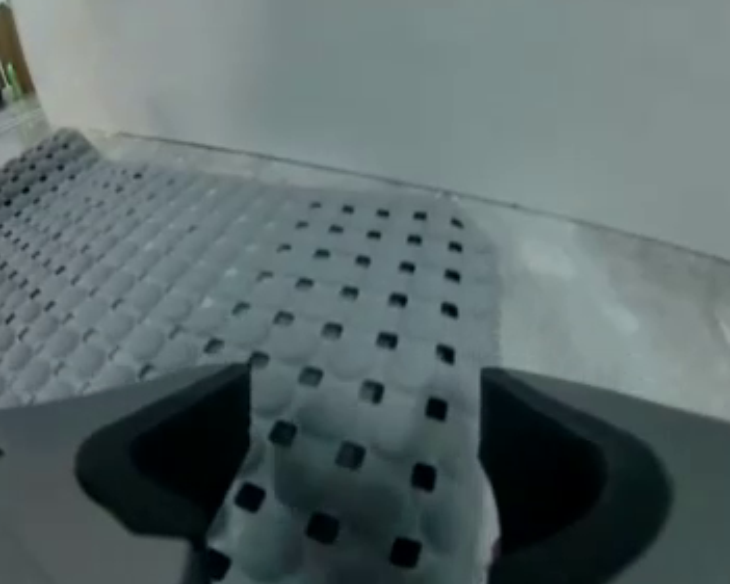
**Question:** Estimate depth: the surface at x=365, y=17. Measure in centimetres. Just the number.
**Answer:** 28.0

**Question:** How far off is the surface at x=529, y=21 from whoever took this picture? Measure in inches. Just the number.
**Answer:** 9.6

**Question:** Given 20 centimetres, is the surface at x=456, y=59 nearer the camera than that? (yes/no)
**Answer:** No

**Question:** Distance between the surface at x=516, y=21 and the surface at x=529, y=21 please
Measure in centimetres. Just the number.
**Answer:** 1.5

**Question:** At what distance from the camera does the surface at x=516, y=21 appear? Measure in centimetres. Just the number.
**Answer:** 24.6

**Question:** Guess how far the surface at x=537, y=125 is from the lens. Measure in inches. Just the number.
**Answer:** 12.5

